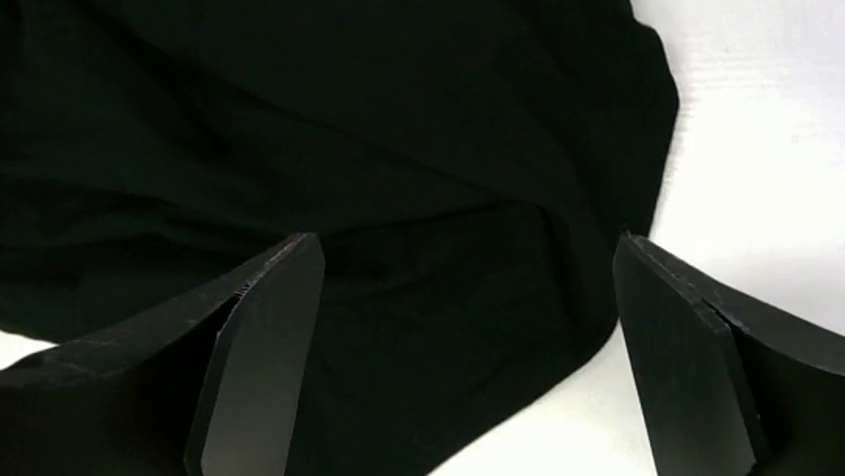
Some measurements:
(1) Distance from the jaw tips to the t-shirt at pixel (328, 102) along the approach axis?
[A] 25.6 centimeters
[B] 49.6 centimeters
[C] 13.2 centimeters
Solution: [C] 13.2 centimeters
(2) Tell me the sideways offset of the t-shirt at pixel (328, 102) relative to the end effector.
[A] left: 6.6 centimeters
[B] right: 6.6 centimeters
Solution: [A] left: 6.6 centimeters
